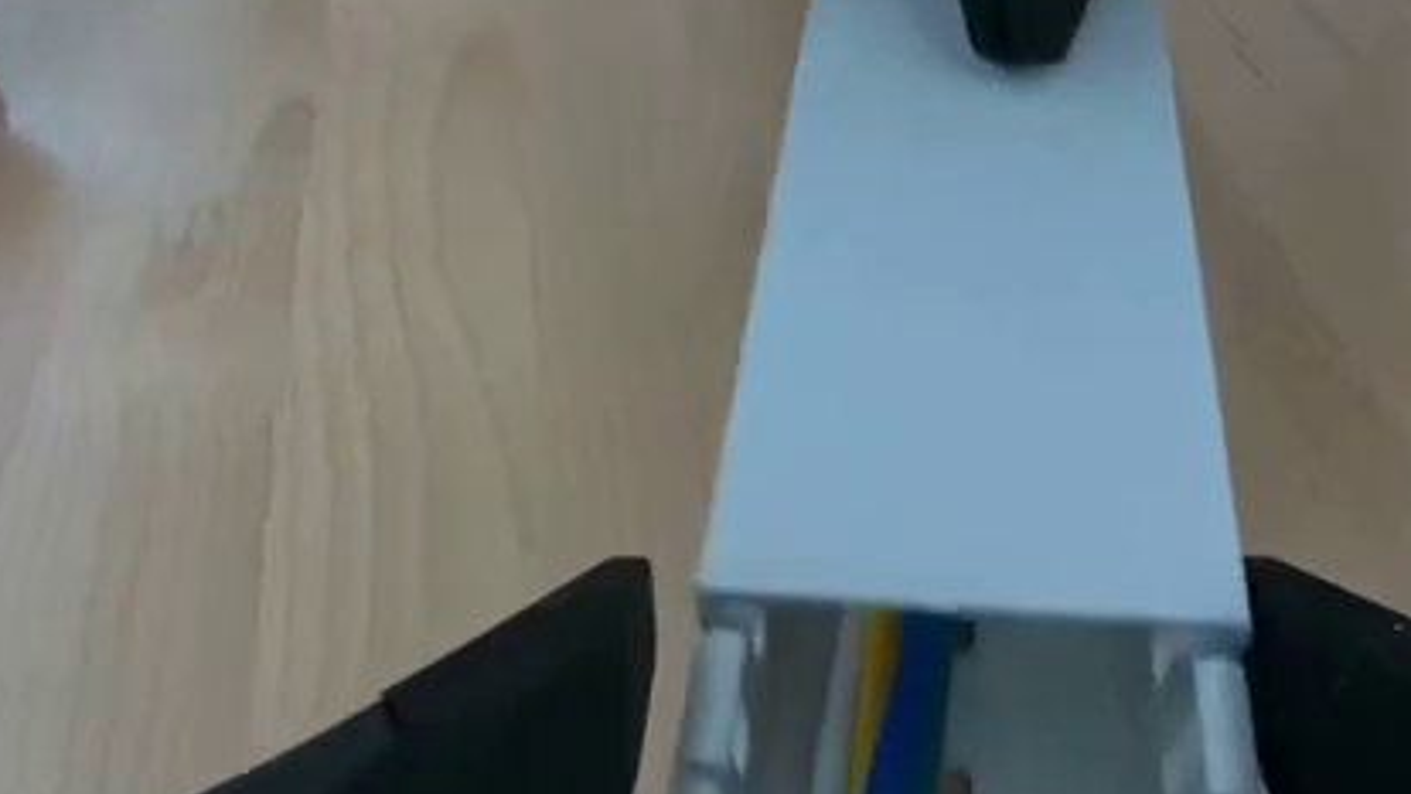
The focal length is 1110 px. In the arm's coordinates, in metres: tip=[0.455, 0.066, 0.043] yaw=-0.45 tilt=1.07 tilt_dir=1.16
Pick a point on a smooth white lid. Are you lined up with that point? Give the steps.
Smooth white lid: at (986, 339)
Going straight down, the gripper lands at: (959, 608)
Gap right in the image ≈ 0.004 m
Gap up in the image ≈ 0.021 m
Image right, in the arm's axes = (cos(yaw), sin(yaw)) = (cos(-0.45), sin(-0.45)) = (0.900, -0.435)
Image up, in the arm's axes = (-sin(yaw), cos(yaw)) = (0.435, 0.900)
Move = gap right * image right + gap up * image up = 0.004 * (0.900, -0.435) + 0.021 * (0.435, 0.900) = (0.013, 0.017) m
Target = tip + move = (0.455, 0.066) + (0.013, 0.017) = (0.468, 0.083) m
Length of the move = sqrt(0.013^2 + 0.017^2) = 0.021 m
Lined up (within 0.02 m)? 0.021 >= 0.02, so no
